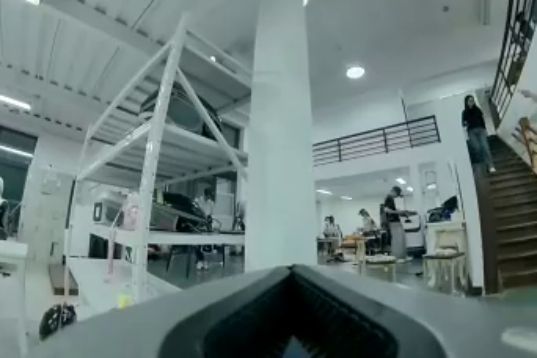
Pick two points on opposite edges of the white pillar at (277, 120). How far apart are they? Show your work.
True size ≈ 29.7 cm
Edge pixels: (250, 120), (311, 120)
Size in the image = 311 − 250 = 61 px
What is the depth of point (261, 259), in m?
0.907
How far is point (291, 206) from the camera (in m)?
0.983
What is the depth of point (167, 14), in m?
2.115
